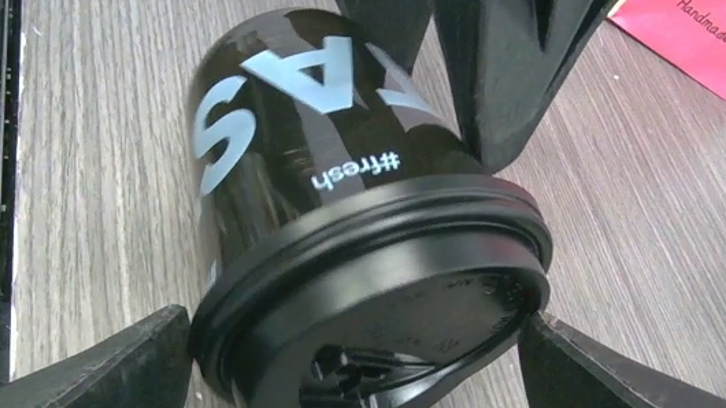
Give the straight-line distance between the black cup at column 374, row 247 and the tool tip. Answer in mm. 44
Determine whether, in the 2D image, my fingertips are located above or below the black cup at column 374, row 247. below
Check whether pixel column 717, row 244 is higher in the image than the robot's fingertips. yes
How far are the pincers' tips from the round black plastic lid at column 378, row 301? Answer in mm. 41
